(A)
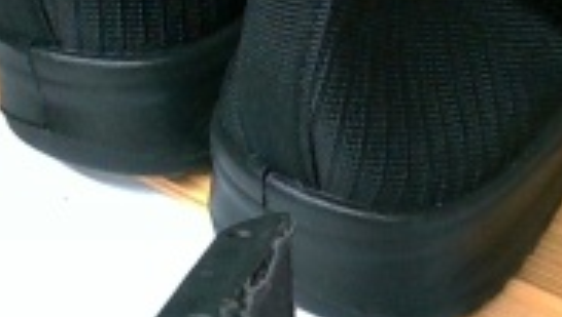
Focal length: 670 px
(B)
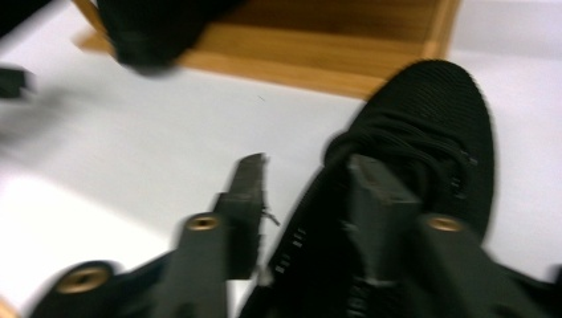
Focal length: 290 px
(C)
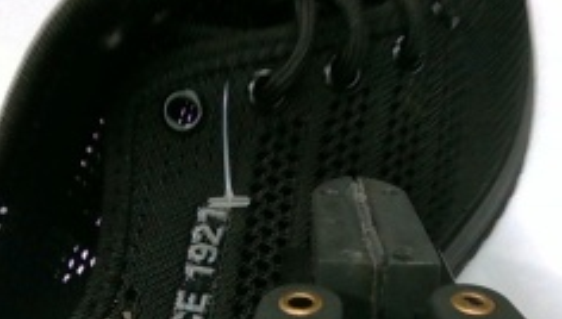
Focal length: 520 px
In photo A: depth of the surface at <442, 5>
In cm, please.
13.9 centimeters
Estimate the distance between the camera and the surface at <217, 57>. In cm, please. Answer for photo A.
19.8 centimeters
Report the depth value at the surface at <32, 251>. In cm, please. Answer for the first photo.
21.1 centimeters
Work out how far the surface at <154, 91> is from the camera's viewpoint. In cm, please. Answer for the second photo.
32.0 centimeters
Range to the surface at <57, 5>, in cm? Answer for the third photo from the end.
18.2 centimeters
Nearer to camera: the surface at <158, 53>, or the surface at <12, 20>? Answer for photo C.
The surface at <158, 53>
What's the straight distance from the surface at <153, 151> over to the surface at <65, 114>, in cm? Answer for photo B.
14.8 centimeters
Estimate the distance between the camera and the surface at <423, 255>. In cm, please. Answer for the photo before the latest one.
6.5 centimeters
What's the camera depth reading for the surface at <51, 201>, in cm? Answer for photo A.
22.3 centimeters
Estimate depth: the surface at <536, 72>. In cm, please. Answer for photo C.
20.2 centimeters
